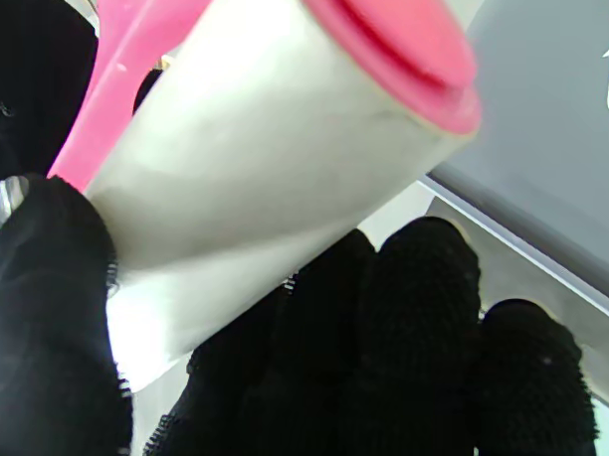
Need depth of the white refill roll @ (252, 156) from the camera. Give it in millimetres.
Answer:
The camera is 84mm from the white refill roll @ (252, 156).
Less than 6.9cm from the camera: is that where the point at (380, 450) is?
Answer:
No.
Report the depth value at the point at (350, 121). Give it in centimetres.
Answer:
Maybe 7.8cm.
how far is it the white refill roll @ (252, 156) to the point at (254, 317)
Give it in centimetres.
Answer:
I'd say 5.0cm.
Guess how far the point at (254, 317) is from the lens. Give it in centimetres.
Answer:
Estimated at 12.2cm.
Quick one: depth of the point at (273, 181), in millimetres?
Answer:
I'd say 86mm.
